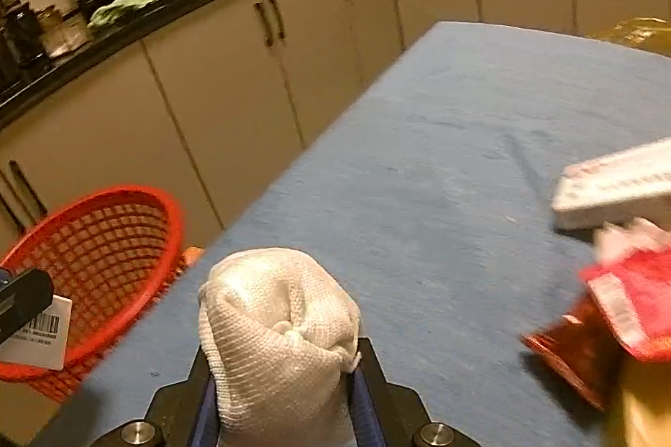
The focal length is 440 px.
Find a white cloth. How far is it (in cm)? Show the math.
Position in the image: (280, 327)
Opposite edges: (208, 357), (357, 357)
Size in pixels = 357 − 208 = 149 px
Real size ≈ 3.6 cm
Depth = focal length × real size ÷ size in pixels = 440 × 3.6 ÷ 149 = 10.6 cm
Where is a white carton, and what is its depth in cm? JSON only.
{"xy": [655, 181], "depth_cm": 17.3}
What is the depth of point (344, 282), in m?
0.245
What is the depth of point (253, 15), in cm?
104.2
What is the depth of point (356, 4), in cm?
136.7
